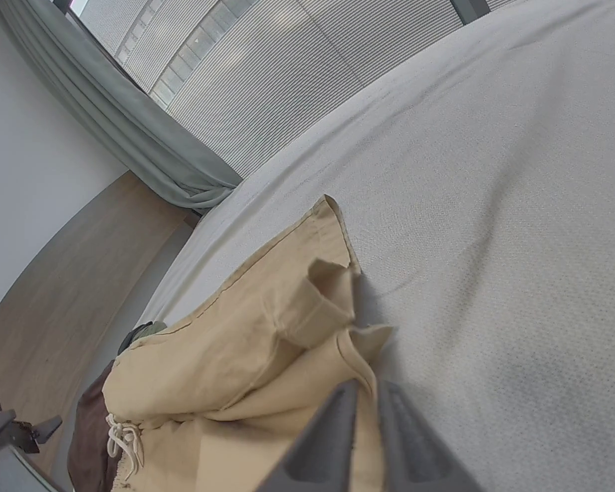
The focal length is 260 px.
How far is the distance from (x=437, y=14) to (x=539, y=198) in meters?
1.203

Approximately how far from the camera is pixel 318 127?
2.710 ft

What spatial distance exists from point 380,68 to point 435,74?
73.6 centimetres

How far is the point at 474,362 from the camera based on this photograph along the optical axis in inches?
3.24

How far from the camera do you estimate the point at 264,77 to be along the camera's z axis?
3.421 feet

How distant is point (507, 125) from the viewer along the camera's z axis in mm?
150

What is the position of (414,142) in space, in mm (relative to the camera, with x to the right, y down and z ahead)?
(109, -110, 242)

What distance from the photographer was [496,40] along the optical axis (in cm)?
30.5

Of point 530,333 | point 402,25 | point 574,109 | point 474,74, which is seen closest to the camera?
point 530,333

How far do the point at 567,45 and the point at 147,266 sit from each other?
4.594 ft

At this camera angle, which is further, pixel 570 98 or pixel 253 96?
pixel 253 96

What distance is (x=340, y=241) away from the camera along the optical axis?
216mm

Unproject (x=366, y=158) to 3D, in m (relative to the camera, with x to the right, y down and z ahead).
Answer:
(0.070, -0.109, 0.305)

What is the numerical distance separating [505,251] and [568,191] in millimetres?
50

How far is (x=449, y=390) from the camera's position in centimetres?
8.3

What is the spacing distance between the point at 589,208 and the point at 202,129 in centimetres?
144.8

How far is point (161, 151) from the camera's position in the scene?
115.2cm

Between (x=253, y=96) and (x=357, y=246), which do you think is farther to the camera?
(x=253, y=96)

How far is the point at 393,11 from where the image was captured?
2.567ft

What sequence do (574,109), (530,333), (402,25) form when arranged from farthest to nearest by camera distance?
1. (402,25)
2. (574,109)
3. (530,333)

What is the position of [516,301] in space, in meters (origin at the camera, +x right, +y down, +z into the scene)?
(0.085, 0.024, 0.082)

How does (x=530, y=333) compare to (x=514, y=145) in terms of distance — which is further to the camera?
(x=514, y=145)

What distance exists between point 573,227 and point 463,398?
0.091 metres
